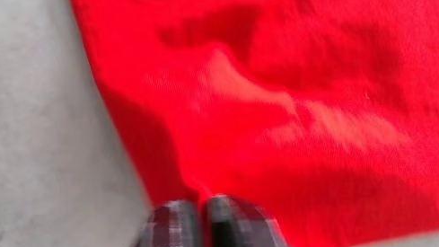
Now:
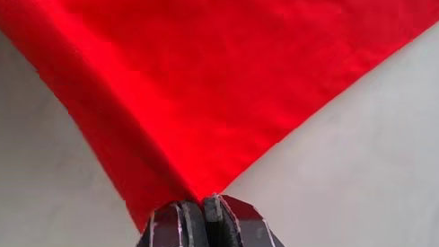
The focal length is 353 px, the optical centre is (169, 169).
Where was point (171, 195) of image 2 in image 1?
on the gripper
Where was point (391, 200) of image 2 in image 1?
out of view
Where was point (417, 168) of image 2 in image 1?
out of view
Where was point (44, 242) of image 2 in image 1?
out of view
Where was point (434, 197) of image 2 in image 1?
out of view
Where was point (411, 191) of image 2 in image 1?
out of view
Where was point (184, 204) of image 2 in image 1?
on the gripper
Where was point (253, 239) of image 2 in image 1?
on the gripper
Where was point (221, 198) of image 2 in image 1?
on the gripper
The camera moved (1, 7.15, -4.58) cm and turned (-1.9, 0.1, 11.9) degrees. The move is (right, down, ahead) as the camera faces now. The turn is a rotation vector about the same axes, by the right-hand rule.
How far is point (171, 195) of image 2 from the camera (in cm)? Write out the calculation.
Match in image 1: it moves with the camera, so can't triangulate
Depth ≈ 11.0 cm
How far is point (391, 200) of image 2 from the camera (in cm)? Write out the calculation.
Match in image 1: out of view, so can't triangulate
Depth ≈ 16.9 cm
